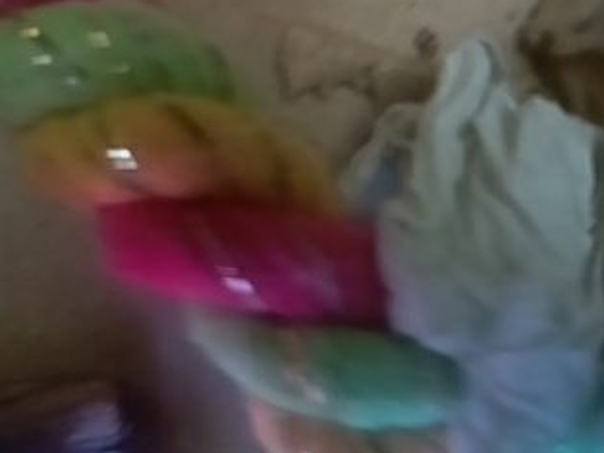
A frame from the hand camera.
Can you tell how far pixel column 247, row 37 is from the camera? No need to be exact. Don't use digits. Seven centimetres
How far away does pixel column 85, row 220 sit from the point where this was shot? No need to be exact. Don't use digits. Seven centimetres
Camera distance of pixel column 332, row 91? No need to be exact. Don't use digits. Seven centimetres
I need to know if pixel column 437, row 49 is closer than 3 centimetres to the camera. Nope
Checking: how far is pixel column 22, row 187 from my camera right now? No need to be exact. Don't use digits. Seven centimetres
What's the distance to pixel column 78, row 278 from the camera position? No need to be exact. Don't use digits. Seven centimetres
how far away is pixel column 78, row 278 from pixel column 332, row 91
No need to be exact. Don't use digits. Four centimetres
